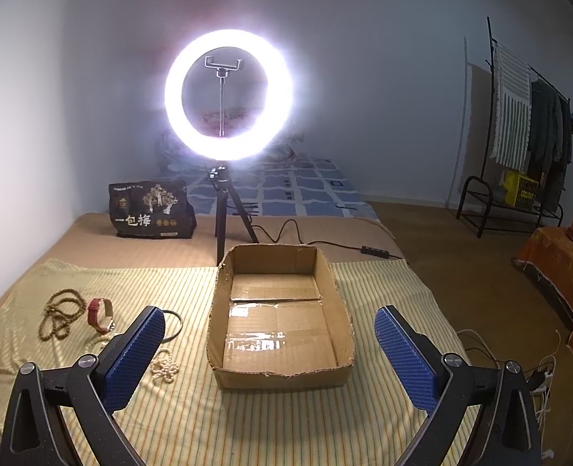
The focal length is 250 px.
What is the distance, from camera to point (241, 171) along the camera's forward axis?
1.217 metres

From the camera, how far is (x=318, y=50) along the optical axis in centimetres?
135.4

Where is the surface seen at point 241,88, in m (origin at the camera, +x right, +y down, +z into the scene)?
(-0.077, -0.260, 0.390)

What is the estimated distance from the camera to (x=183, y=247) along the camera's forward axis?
55.7 centimetres

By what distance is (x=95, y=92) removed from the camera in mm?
595

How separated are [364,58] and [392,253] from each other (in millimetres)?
1512

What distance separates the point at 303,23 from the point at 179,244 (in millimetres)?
1649

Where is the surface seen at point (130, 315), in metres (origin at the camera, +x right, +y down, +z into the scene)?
(-0.261, 0.141, 0.348)

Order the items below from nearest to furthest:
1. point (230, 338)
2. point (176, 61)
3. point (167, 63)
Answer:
point (230, 338)
point (176, 61)
point (167, 63)

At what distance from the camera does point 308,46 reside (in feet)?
4.397

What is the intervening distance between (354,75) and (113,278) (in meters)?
1.765

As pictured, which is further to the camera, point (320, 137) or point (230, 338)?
point (320, 137)

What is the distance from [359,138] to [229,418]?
1.782 m

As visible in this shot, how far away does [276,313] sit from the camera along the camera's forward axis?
0.383 m

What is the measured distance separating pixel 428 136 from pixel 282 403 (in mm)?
1995

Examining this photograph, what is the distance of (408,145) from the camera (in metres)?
1.659

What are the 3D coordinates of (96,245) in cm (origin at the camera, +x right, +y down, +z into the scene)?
(-50.2, 3.2, 52.3)

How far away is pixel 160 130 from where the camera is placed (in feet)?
3.680

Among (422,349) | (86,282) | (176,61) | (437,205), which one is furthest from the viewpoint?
(437,205)

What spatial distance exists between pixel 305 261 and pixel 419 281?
0.813 ft

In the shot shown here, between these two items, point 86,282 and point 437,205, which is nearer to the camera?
point 86,282

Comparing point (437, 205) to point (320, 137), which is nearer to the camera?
point (320, 137)

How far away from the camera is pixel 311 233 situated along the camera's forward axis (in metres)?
0.648
